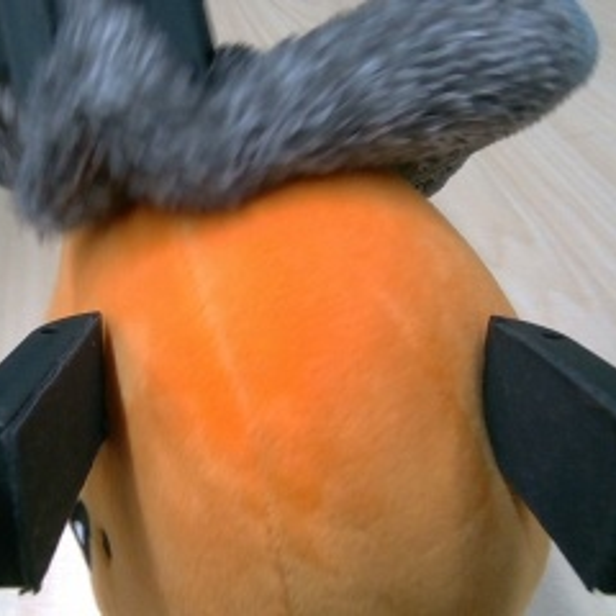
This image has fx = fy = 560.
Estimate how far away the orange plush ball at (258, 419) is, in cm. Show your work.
Actual size ≈ 6.0 cm
Endpoints: (106, 443), (479, 386)
Size in the image = √((479 - 106)² + (443 - 386)²) = 377 px
Depth = focal length × actual size / size in the image = 560 × 6.0 / 377 = 8.9 cm
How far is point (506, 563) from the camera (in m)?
0.082
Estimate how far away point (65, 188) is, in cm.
10.0
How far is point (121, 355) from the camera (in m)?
0.089
